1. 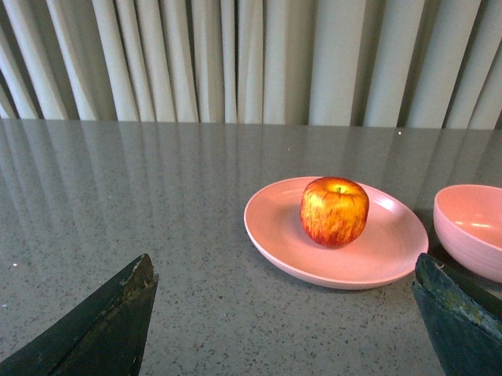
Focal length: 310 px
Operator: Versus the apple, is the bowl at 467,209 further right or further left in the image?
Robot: Right
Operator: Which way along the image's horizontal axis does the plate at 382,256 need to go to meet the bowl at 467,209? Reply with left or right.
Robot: Right
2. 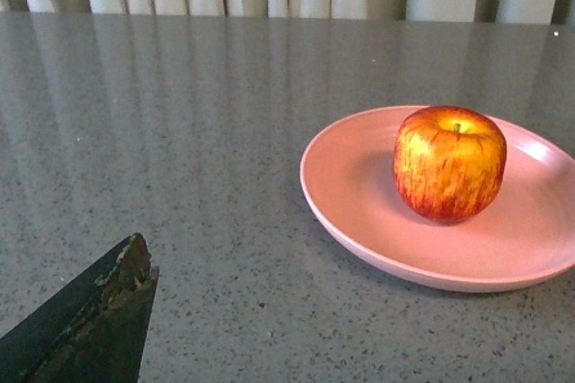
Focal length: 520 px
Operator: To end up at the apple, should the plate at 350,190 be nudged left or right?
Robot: Right
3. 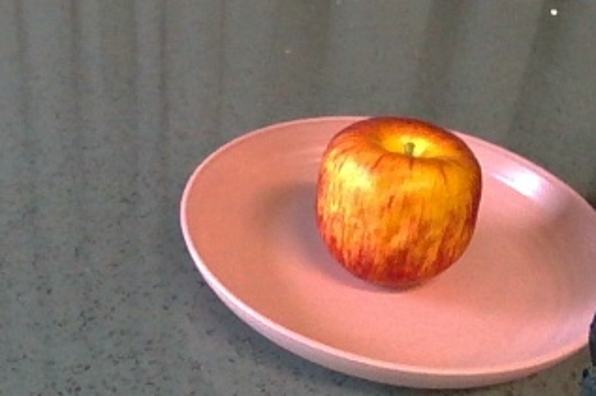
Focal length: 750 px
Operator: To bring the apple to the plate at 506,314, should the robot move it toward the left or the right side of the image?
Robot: Right
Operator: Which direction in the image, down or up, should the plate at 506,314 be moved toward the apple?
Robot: Up
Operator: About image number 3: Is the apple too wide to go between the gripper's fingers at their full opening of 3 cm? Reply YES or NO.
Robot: YES
